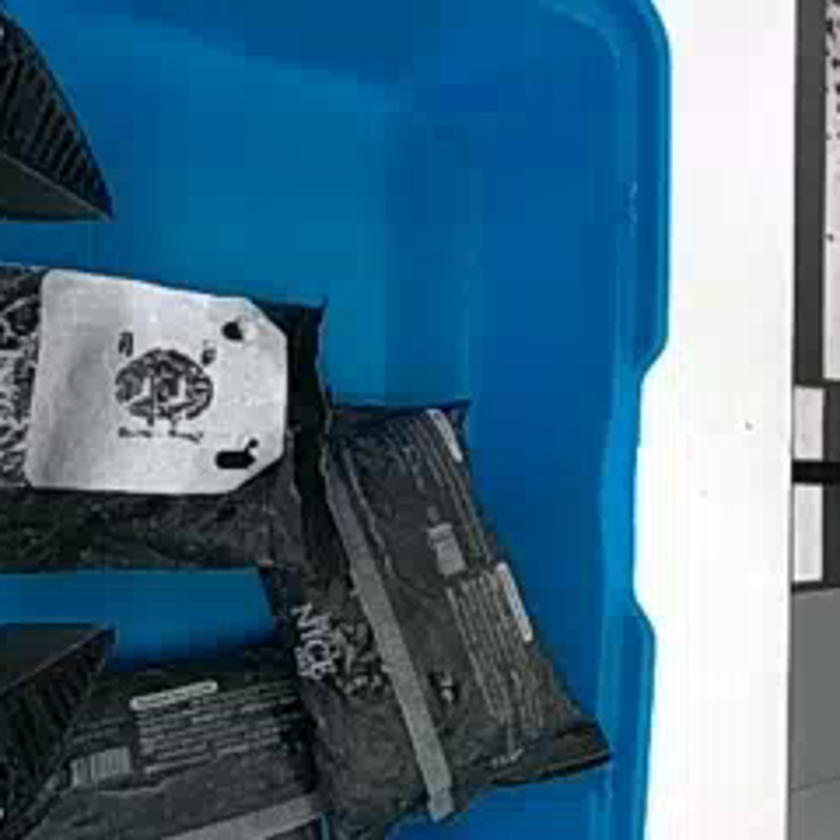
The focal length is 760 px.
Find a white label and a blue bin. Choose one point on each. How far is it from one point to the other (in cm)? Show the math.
White label: pixel (162, 365), depth: about 20.0 cm
Blue bin: pixel (390, 159), depth: about 27.8 cm
Difference in the image plane: about 10.1 cm
Depth difference = 27.8 - 20.0 = 7.8 cm
Total distance = sqrt(difference in the image plane^2 + depth difference^2) = sqrt(10.1^2 + 7.8^2) = 12.8 cm
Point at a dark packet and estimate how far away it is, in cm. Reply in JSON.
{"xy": [446, 712], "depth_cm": 21.5}
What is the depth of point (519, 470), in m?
0.267
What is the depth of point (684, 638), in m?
0.349
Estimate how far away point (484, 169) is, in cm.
28.7
